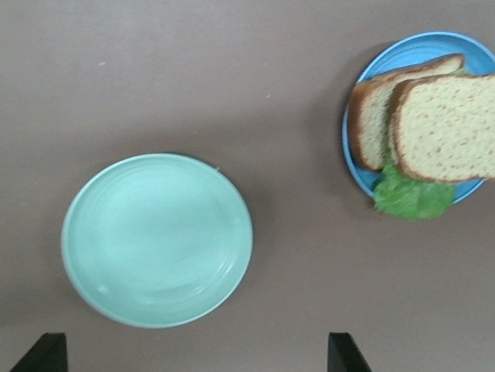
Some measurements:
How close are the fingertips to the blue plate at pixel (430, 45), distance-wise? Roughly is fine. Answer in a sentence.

Distance is 44 cm.

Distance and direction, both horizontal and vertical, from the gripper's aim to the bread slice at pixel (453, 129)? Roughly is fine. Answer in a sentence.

Move the gripper 23 cm to the right and 8 cm up.

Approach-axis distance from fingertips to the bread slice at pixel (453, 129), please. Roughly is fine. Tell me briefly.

Still 28 cm.

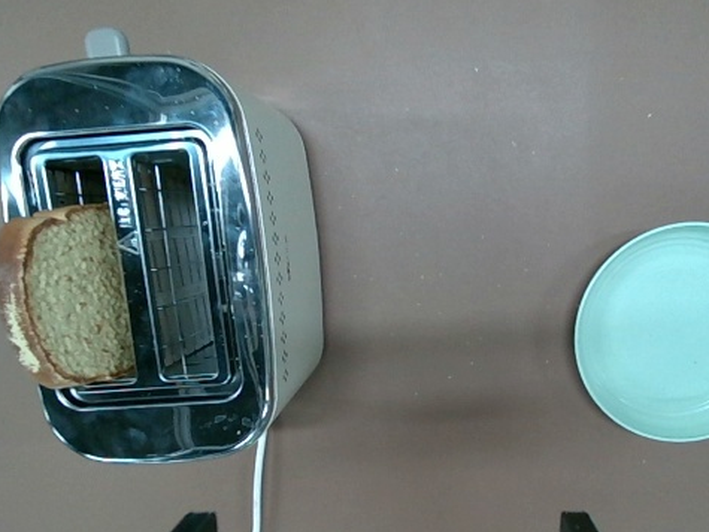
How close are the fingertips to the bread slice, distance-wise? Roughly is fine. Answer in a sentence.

Distance is 26 cm.

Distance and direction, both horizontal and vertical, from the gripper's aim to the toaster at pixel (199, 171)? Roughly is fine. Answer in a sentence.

Move the gripper 12 cm to the left and 13 cm up.

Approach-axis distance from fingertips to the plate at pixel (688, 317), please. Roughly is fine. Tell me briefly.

Still 36 cm.

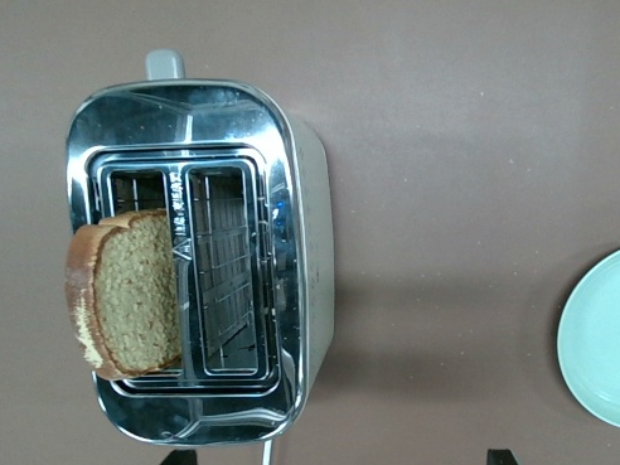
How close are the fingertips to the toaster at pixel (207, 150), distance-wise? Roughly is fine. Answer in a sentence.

Distance is 22 cm.

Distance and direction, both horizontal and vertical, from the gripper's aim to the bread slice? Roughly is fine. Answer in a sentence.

Move the gripper 15 cm to the left and 5 cm up.

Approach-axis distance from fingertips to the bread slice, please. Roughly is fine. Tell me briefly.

Still 14 cm.

